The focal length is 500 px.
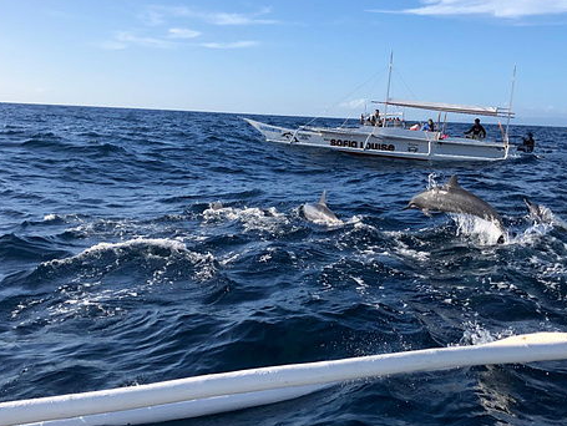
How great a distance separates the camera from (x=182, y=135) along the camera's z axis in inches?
1946

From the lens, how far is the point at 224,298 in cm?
882

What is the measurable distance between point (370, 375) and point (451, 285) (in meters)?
5.77

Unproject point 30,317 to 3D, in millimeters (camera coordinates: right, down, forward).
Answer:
(-3951, 1638, 8136)

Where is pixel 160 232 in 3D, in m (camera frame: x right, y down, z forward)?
(-3.14, 0.50, 13.04)

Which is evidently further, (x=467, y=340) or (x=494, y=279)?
(x=494, y=279)

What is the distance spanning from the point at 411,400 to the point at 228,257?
6.45 metres

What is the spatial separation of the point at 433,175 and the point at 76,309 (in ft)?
76.1

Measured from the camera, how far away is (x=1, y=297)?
9.04 metres

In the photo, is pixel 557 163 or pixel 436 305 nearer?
pixel 436 305

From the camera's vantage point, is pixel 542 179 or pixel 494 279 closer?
pixel 494 279

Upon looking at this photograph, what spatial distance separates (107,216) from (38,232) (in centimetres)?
230

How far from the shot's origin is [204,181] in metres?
22.9

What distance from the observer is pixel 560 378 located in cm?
570

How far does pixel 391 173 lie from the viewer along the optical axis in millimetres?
28144

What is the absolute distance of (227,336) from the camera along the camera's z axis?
7.21 meters

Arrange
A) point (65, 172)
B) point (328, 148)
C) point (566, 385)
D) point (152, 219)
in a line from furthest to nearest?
point (328, 148) → point (65, 172) → point (152, 219) → point (566, 385)

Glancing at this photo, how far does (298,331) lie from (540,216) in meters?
10.4

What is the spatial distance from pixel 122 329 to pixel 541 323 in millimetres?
6365

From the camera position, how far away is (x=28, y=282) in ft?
31.7

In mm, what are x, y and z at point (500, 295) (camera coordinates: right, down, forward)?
(3844, 1471, 8524)

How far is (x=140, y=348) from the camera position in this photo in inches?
277

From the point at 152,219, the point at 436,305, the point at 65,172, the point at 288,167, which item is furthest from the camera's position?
the point at 288,167
